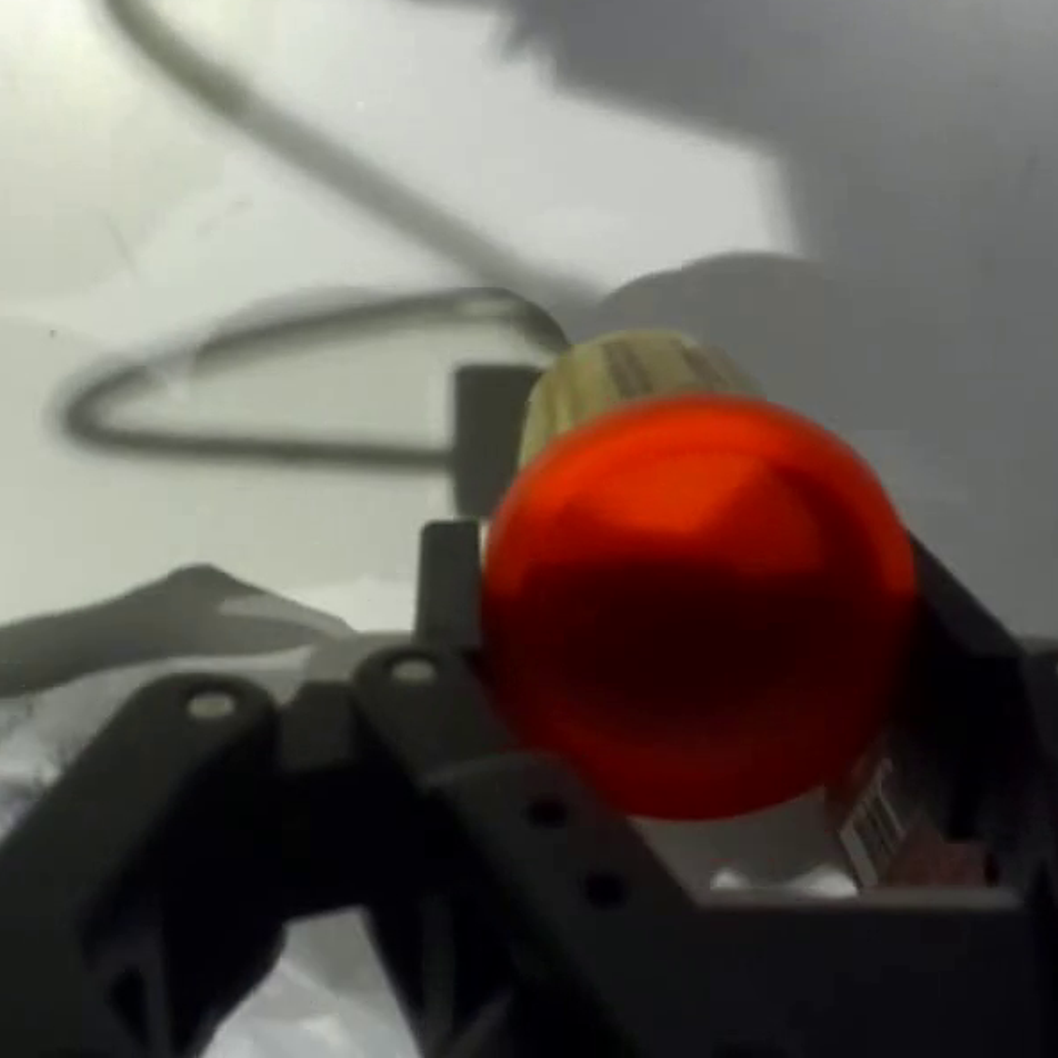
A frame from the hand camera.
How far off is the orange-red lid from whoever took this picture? 146 millimetres
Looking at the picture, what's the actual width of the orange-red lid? 48 millimetres
